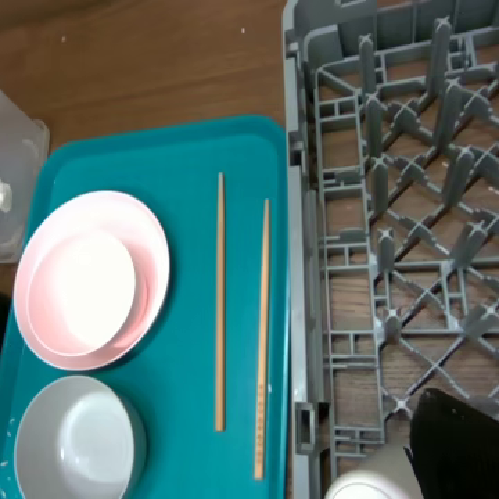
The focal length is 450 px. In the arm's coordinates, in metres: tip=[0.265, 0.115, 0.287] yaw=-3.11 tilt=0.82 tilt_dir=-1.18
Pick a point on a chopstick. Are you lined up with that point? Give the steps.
Chopstick: at (265, 233)
Spot straight below the gripper: (316, 405)
Gap right in the image ≈ -0.044 m
Gap up in the image ≈ 0.149 m
Image right, in the arm's axes = (cos(yaw), sin(yaw)) = (cos(-3.11), sin(-3.11)) = (-1.000, -0.032)
Image up, in the arm's axes = (-sin(yaw), cos(yaw)) = (0.032, -1.000)
Move = gap right × image right + gap up × image up = -0.044 × (-1.000, -0.032) + 0.149 × (0.032, -1.000) = (0.049, -0.148) m
New position = tip + move = (0.265, 0.115) + (0.049, -0.148) = (0.314, -0.033) m
Distance to move = √(0.049² + (-0.148)²) = 0.156 m
Lined up (within 0.02 m)? 0.156 ≥ 0.02, so no
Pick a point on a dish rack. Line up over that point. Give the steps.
Dish rack: at (423, 276)
Spot straight below the gripper: (316, 405)
Gap right in the image ≈ 0.080 m
Gap up in the image ≈ 0.096 m
Image right, in the arm's axes = (cos(yaw), sin(yaw)) = (cos(-3.11), sin(-3.11)) = (-1.000, -0.032)
Image up, in the arm's axes = (-sin(yaw), cos(yaw)) = (0.032, -1.000)
Move = gap right × image right + gap up × image up = 0.080 × (-1.000, -0.032) + 0.096 × (0.032, -1.000) = (-0.077, -0.099) m
New position = tip + move = (0.265, 0.115) + (-0.077, -0.099) = (0.188, 0.016) m
Distance to move = √((-0.077)² + (-0.099)²) = 0.125 m
Lined up before the move (within 0.02 m)? 0.125 ≥ 0.02, so no
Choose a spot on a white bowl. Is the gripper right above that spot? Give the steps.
White bowl: at (81, 448)
Spot straight below the gripper: (316, 405)
Gap right in the image ≈ -0.228 m
Gap up in the image ≈ -0.041 m
Image right, in the arm's axes = (cos(yaw), sin(yaw)) = (cos(-3.11), sin(-3.11)) = (-1.000, -0.032)
Image up, in the arm's axes = (-sin(yaw), cos(yaw)) = (0.032, -1.000)
Move = gap right × image right + gap up × image up = -0.228 × (-1.000, -0.032) + (-0.041) × (0.032, -1.000) = (0.227, 0.048) m
New position = tip + move = (0.265, 0.115) + (0.227, 0.048) = (0.492, 0.163) m
Distance to move = √(0.227² + 0.048²) = 0.232 m
Lined up (within 0.02 m)? 0.232 ≥ 0.02, so no
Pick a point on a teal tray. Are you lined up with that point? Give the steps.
Teal tray: at (161, 164)
Spot straight below the gripper: (316, 405)
Gap right in the image ≈ -0.155 m
Gap up in the image ≈ 0.246 m
Image right, in the arm's axes = (cos(yaw), sin(yaw)) = (cos(-3.11), sin(-3.11)) = (-1.000, -0.032)
Image up, in the arm's axes = (-sin(yaw), cos(yaw)) = (0.032, -1.000)
Move = gap right × image right + gap up × image up = -0.155 × (-1.000, -0.032) + 0.246 × (0.032, -1.000) = (0.163, -0.241) m
New position = tip + move = (0.265, 0.115) + (0.163, -0.241) = (0.428, -0.126) m
Distance to move = √(0.163² + (-0.241)²) = 0.291 m
Lined up (within 0.02 m)? 0.291 ≥ 0.02, so no
